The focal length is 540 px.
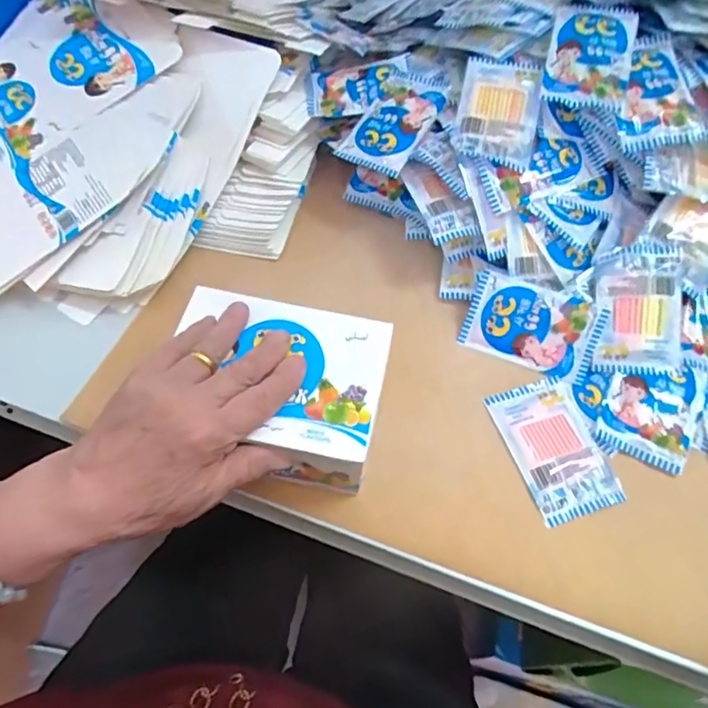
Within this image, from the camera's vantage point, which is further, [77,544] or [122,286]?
[122,286]

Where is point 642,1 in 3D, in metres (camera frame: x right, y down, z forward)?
(0.245, -0.299, 0.457)

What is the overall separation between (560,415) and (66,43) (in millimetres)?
561

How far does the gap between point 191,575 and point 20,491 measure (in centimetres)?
24.4

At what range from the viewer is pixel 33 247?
0.431 m

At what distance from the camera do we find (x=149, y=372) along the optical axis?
0.319 meters

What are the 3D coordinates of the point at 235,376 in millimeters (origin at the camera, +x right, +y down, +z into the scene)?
(-72, 14, 328)

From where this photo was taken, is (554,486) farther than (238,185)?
No

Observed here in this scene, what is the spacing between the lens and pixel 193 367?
324mm

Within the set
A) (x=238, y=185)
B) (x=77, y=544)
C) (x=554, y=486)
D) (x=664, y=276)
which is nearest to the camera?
(x=77, y=544)

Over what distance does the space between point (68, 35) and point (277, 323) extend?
15.46 inches

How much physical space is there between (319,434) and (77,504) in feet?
0.455

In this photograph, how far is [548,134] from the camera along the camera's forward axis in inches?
17.52

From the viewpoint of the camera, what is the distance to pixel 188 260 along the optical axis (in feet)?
1.584

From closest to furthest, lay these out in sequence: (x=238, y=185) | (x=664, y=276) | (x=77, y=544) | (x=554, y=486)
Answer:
(x=77, y=544) → (x=554, y=486) → (x=664, y=276) → (x=238, y=185)

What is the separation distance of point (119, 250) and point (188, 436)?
0.233 meters

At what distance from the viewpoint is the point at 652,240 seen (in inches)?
17.16

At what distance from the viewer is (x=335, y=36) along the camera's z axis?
0.527 m

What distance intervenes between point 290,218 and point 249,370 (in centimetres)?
20.7

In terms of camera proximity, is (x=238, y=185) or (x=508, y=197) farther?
(x=238, y=185)

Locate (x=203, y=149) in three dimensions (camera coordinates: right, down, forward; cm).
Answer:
(-13.6, -18.5, 48.6)

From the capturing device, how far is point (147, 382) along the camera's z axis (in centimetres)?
31.3

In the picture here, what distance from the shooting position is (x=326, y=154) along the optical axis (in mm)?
542
